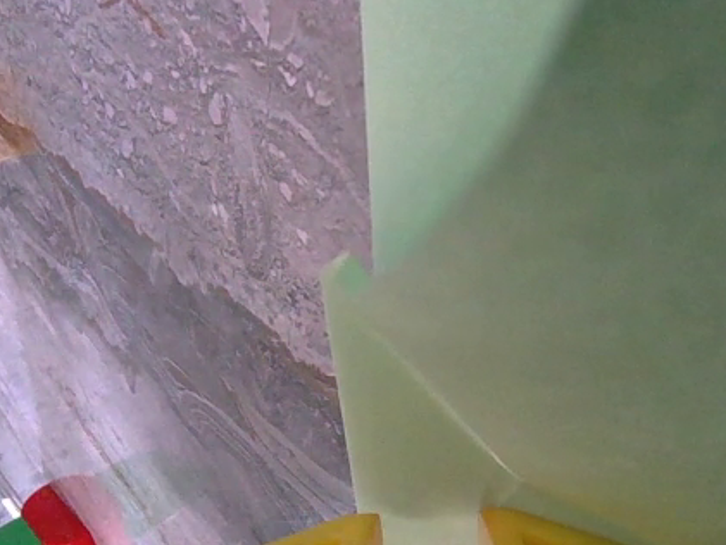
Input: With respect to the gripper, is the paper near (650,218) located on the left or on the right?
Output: right
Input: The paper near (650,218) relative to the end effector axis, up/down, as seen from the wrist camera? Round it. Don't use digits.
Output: up: two inches
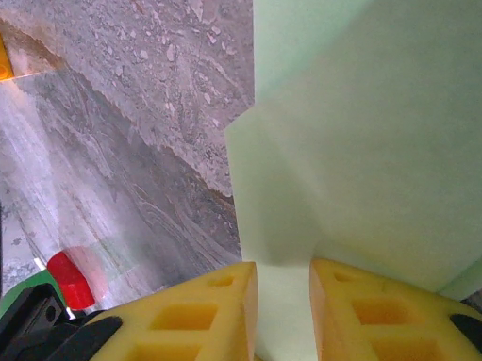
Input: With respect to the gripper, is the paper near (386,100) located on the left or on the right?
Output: right
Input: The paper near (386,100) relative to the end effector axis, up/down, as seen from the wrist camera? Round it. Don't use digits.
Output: up: two inches
